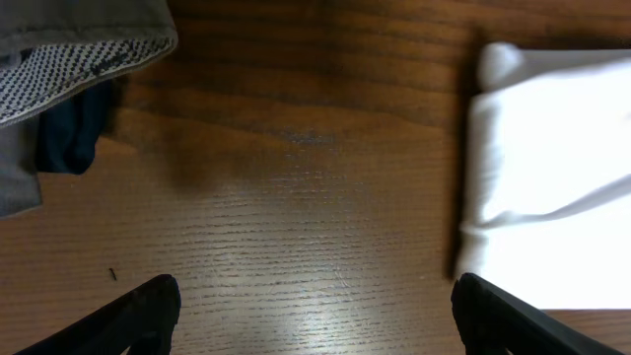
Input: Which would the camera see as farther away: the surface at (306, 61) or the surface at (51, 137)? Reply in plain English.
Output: Out of the surface at (306, 61) and the surface at (51, 137), the one further from the camera is the surface at (306, 61).
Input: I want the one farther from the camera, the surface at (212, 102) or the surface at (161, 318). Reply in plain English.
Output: Between the surface at (212, 102) and the surface at (161, 318), the greater distance from the camera belongs to the surface at (212, 102).
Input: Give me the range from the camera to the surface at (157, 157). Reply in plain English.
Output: The surface at (157, 157) appears at a camera distance of 15.7 centimetres.
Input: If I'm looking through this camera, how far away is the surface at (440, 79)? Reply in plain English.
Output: The estimated depth of the surface at (440, 79) from the camera is 17.3 centimetres.
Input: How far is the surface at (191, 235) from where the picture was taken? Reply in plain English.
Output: Relative to the camera, the surface at (191, 235) sits at a depth of 16.6 centimetres.
